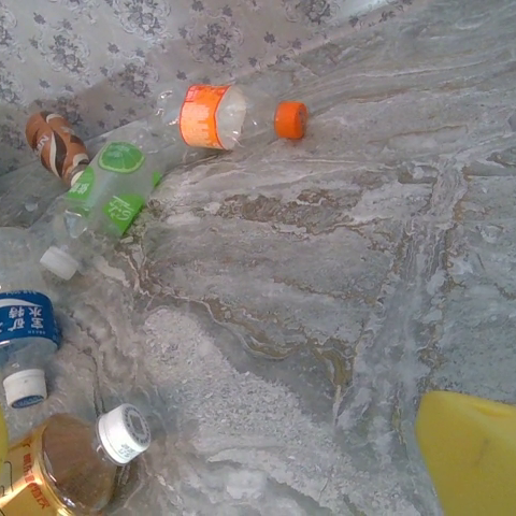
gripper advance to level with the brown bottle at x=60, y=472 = 89 mm
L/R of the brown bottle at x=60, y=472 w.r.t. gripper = Left
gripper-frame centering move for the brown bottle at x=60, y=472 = Left by 82 mm; down by 134 mm
